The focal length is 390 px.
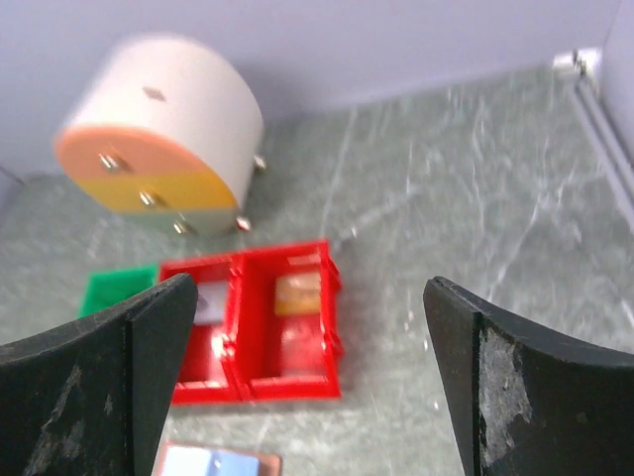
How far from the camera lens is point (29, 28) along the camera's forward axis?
0.582 meters

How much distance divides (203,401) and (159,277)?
171mm

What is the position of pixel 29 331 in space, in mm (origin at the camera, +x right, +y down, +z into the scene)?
(-498, 162, 649)

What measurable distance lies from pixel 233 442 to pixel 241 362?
10.9 centimetres

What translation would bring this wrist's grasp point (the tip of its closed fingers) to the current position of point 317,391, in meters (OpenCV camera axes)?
(-0.005, 0.160, 0.290)

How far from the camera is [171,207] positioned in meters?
0.546

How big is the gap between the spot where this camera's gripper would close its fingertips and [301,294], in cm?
39.1

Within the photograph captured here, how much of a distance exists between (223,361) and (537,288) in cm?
37.9

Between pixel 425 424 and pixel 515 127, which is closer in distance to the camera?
pixel 425 424

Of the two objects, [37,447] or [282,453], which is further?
[282,453]

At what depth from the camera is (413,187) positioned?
580mm

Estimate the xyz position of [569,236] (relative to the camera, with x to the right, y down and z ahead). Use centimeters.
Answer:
(30.6, 0.2, 48.3)

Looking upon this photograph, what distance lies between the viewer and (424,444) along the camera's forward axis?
41.7cm

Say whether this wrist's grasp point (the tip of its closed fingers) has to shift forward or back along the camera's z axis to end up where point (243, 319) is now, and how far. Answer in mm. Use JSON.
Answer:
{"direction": "forward", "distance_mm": 322}

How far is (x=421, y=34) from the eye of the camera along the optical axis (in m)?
0.594

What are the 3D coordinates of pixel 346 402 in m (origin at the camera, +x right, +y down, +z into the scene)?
(0.026, 0.198, 0.460)

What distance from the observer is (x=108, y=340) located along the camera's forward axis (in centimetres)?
9.1

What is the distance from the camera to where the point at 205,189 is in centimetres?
50.2

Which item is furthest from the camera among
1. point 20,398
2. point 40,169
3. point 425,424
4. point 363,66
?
point 40,169

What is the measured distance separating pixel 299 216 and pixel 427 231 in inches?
7.74

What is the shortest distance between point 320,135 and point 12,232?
2.192ft

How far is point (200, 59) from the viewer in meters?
0.505

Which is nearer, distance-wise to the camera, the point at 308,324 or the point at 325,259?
the point at 325,259

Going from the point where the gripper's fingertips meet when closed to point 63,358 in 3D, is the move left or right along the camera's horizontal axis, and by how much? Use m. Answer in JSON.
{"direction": "left", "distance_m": 0.048}

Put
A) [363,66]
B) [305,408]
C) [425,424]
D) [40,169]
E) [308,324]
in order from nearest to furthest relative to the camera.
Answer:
[425,424]
[305,408]
[308,324]
[363,66]
[40,169]

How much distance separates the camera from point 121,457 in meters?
0.096

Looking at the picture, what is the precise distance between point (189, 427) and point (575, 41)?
0.794 metres
